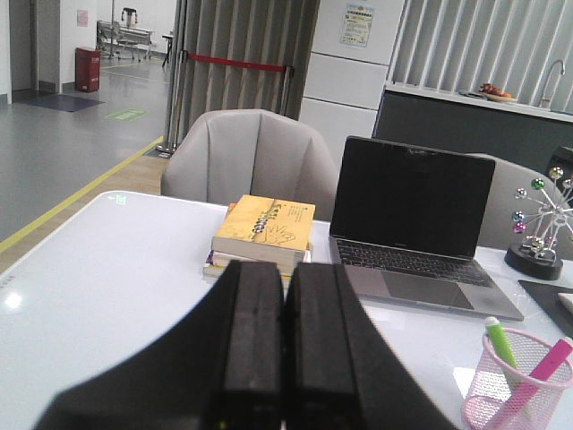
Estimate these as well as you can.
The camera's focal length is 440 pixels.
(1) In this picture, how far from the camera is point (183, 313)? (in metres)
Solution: 0.589 m
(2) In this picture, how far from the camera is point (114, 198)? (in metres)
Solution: 0.899 m
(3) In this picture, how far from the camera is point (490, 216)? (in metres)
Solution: 1.172 m
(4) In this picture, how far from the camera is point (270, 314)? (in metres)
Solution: 0.091 m
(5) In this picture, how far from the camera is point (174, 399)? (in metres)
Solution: 0.064 m
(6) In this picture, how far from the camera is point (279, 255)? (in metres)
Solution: 0.673 m
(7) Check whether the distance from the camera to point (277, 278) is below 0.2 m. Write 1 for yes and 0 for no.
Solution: 1
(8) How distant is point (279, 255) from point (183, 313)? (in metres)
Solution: 0.166 m
